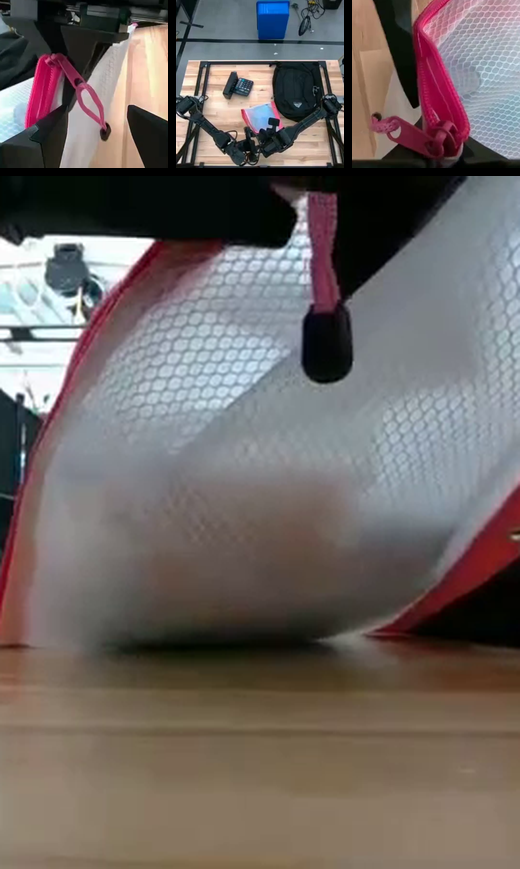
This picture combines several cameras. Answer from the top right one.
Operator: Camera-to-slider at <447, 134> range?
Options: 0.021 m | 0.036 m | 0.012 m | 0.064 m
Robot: 0.064 m
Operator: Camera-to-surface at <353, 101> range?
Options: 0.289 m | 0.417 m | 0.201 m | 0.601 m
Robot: 0.201 m
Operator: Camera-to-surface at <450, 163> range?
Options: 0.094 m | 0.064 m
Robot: 0.064 m
